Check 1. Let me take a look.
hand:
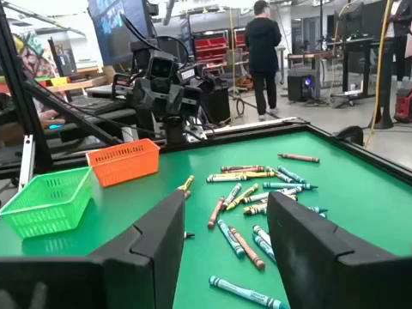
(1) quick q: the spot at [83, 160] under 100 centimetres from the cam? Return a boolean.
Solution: True
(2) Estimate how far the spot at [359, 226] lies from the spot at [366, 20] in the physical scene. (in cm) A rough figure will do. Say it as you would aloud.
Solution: Three hundred eighty-five centimetres.
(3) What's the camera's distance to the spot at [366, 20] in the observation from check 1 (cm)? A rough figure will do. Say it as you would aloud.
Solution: Three hundred thirty-six centimetres.
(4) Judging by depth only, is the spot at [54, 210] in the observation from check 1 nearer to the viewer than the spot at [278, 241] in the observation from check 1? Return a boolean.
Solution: False
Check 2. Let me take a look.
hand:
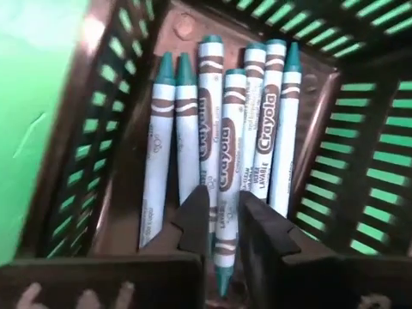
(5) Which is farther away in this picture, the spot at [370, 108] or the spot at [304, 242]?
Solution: The spot at [370, 108].
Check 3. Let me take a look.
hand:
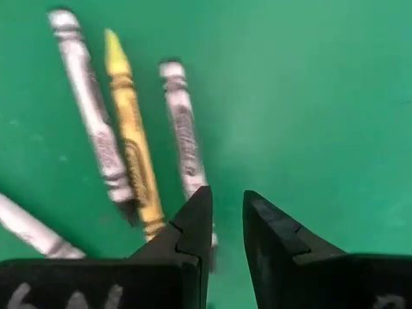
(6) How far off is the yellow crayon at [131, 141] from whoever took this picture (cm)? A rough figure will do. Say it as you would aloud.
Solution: Twelve centimetres.
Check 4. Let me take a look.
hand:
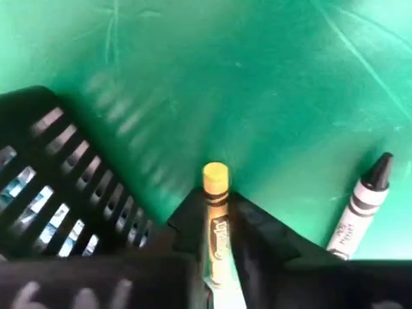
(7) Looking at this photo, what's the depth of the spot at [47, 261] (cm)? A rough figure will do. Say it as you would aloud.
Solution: Four centimetres.
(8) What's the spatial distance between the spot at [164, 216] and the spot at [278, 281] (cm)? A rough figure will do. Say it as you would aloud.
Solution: Six centimetres.
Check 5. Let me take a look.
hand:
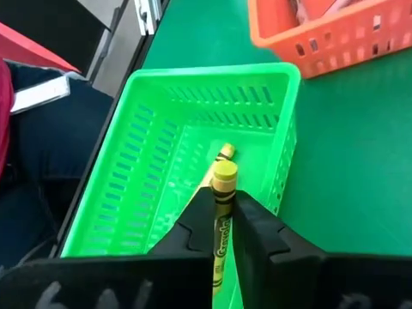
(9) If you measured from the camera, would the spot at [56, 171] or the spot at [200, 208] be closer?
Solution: The spot at [200, 208].
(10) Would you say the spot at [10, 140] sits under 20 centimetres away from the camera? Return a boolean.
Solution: False
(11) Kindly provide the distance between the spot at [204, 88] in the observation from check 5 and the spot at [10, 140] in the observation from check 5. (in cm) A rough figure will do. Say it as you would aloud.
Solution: Fifty centimetres.
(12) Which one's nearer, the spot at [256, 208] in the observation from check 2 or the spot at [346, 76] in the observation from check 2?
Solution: The spot at [256, 208] in the observation from check 2.
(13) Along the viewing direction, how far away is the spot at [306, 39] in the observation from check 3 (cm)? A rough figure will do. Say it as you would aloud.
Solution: Fourteen centimetres.
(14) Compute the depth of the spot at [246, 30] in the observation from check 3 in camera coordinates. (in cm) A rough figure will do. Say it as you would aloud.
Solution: Thirteen centimetres.
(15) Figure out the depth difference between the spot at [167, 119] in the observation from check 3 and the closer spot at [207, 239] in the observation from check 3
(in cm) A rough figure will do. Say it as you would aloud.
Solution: Four centimetres.
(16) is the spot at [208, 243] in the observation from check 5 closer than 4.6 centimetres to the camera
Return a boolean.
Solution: False
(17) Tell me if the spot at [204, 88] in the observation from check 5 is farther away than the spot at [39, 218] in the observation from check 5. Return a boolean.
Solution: False
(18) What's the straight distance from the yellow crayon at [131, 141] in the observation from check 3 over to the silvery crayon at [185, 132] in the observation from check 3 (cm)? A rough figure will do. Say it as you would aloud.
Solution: Two centimetres.
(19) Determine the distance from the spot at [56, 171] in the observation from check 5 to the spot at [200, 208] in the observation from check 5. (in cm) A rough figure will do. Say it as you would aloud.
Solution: Fifty-two centimetres.
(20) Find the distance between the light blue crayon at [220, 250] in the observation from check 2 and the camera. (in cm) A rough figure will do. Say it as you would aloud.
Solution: Eleven centimetres.
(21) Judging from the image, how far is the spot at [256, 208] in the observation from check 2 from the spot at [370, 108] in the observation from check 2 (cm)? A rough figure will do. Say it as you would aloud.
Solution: Seven centimetres.
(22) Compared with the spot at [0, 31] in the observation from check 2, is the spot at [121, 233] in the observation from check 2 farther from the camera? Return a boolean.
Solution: True
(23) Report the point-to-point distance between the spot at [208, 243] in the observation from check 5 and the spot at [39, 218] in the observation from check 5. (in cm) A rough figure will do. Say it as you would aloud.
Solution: Fifty-seven centimetres.
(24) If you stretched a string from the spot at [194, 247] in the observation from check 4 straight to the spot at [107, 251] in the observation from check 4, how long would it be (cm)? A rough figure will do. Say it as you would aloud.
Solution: Four centimetres.
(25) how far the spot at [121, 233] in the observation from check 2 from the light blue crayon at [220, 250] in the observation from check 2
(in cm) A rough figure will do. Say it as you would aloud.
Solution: Four centimetres.
